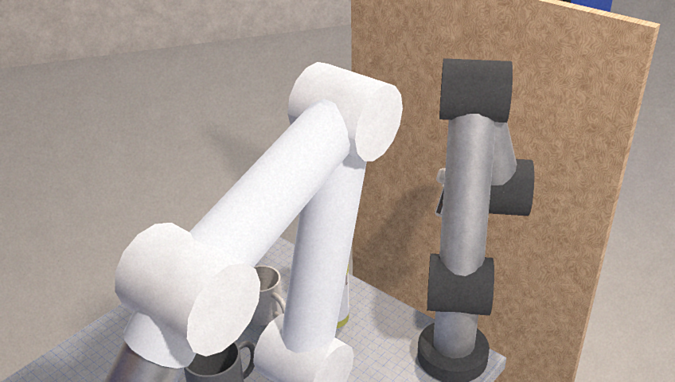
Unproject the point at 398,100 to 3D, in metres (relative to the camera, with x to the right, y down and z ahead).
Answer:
(0.075, -0.112, 0.920)

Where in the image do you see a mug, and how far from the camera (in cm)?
(220, 364), 117.0 cm

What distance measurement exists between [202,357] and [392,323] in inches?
13.50

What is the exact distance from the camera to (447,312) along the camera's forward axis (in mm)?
1141

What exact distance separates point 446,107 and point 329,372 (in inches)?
15.80

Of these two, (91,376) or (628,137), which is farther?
(628,137)

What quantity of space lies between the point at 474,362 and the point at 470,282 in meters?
0.159

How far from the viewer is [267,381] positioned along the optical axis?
1201 mm

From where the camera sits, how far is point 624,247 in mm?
2643

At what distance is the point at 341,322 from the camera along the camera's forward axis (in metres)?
1.294

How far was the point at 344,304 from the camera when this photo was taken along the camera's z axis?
50.25 inches

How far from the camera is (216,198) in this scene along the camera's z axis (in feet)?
9.632

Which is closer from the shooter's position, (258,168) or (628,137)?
(258,168)

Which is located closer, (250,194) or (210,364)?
(250,194)

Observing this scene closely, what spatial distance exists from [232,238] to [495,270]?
1028 millimetres

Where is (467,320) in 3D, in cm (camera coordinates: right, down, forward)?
(20.0, 19.9, 114.4)

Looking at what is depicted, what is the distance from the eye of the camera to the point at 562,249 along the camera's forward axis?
151.0 centimetres

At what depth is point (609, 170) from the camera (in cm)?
136.0
